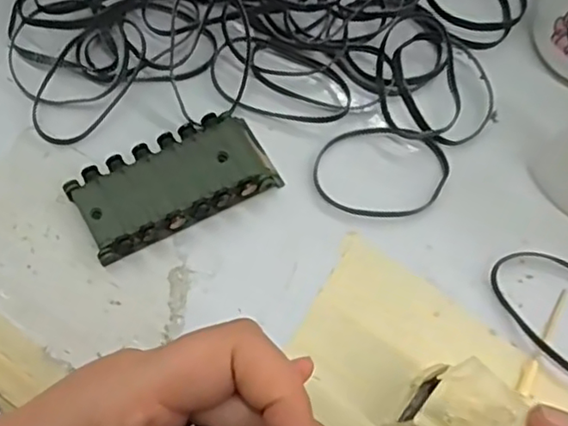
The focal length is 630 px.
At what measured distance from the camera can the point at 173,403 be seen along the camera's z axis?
174 mm

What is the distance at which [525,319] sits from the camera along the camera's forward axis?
312mm

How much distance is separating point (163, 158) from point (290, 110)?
75 mm

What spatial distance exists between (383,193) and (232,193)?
3.06 inches

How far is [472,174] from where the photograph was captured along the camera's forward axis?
340 mm

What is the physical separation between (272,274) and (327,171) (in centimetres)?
6.1

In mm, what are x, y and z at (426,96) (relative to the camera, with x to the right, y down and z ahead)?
(72, -60, 359)

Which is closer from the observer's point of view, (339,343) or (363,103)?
(339,343)

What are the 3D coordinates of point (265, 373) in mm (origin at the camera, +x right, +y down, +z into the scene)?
(-6, 45, 175)

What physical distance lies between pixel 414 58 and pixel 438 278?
5.06 inches

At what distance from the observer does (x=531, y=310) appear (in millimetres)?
315

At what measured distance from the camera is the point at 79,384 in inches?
7.06

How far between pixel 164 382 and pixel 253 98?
0.19m

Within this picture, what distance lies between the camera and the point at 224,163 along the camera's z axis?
0.988ft

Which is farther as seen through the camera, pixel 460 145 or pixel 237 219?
pixel 460 145

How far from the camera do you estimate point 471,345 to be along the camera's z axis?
301 mm

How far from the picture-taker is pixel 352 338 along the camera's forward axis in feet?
0.95

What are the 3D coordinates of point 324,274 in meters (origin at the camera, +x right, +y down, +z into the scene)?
(0.018, 0.029, 0.301)

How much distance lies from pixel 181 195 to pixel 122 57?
82 millimetres

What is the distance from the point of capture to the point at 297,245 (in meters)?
0.30
